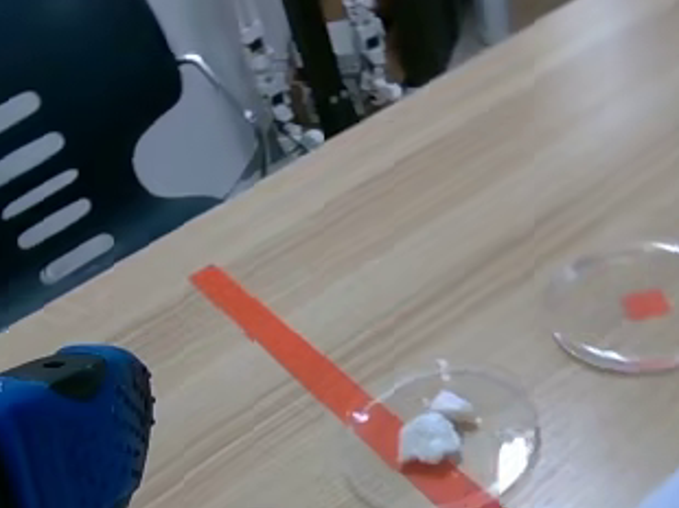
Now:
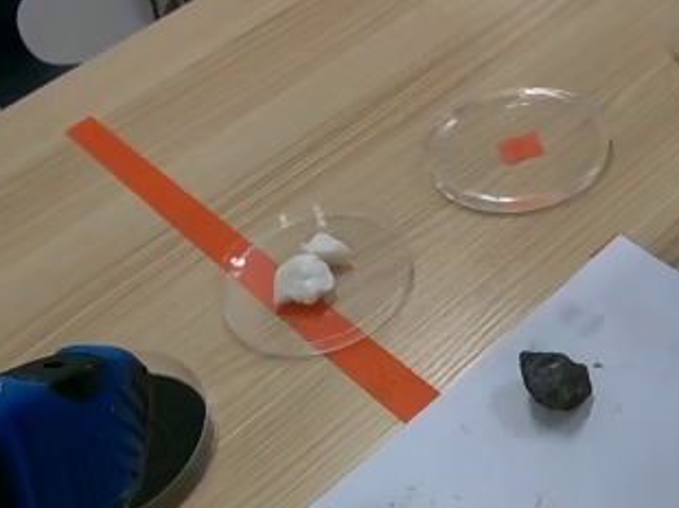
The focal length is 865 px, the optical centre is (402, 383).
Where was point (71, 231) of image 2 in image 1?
[194, 379]
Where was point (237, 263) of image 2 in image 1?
[360, 418]
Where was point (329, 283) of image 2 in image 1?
[455, 443]
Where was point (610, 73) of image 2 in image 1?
out of view
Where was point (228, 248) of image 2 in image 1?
[351, 402]
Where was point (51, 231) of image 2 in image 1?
[175, 378]
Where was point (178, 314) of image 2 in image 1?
[301, 469]
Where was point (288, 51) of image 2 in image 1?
[404, 202]
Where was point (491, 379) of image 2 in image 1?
out of view
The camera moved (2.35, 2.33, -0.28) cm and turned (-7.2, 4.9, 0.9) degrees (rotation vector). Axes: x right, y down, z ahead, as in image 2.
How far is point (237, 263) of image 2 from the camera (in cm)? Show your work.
In image 1: (360, 418)
Lens distortion: small
With the camera's turn undone = (360, 418) rotated by (7.2, -4.9, -0.9) degrees = (285, 310)
Shift in x = 285 - 237 = 48 px
Pixels from centre = 285 - 402 = -117 px
Depth = (focal length * move right - pixels from centre * move ahead) / shift = (865 * 2.35 - (-117) * (-0.28)) / 48 = (2032.75 - 32.76) / 48 = 1999.99 / 48 = 41.7 cm
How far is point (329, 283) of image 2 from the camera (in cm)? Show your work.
In image 1: (455, 443)
Lens distortion: small
With the camera's turn undone = (455, 443) rotated by (7.2, -4.9, -0.9) degrees = (381, 334)
Shift in x = 381 - 329 = 52 px
Pixels from centre = 381 - 402 = -21 px
Depth = (focal length * move right - pixels from centre * move ahead) / shift = (865 * 2.35 - (-21) * (-0.28)) / 52 = (2032.75 - 5.88) / 52 = 2026.87 / 52 = 39.0 cm
